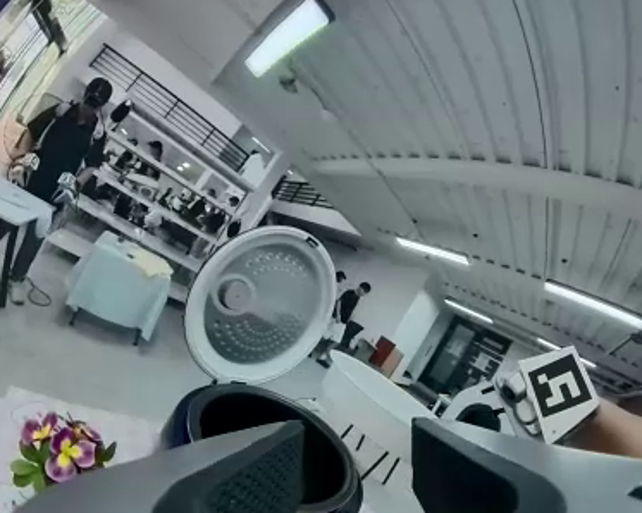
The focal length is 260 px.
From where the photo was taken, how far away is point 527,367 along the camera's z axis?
0.208 metres

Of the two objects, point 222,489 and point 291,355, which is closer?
point 222,489

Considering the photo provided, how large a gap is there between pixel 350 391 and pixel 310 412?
0.637ft

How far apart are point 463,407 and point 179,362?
2.430 metres

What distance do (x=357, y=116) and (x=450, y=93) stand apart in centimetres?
107.1

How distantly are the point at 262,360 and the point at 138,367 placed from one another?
6.251ft

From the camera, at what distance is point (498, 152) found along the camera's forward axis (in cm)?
182.1

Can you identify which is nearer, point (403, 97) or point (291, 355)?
point (291, 355)

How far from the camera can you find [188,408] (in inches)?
10.57

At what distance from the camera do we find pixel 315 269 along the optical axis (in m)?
0.452

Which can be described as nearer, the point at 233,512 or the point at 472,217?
the point at 233,512

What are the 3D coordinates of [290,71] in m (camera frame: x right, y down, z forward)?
(-0.307, -1.672, 2.151)

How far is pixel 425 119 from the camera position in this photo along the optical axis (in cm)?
205.0

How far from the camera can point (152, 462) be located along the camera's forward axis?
0.060 m

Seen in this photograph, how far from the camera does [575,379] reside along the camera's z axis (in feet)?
0.541

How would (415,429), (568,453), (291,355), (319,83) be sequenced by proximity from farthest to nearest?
1. (319,83)
2. (291,355)
3. (415,429)
4. (568,453)

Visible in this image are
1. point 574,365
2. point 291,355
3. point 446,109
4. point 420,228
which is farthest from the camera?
point 420,228

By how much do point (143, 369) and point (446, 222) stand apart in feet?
11.943

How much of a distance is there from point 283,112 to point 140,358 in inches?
121.84

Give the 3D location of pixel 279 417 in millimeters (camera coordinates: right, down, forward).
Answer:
(-74, 262, 380)

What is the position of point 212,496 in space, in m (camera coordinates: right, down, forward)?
(-0.032, 0.063, 0.051)

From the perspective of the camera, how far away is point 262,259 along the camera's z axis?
38.3cm

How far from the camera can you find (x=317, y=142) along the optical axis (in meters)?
3.392
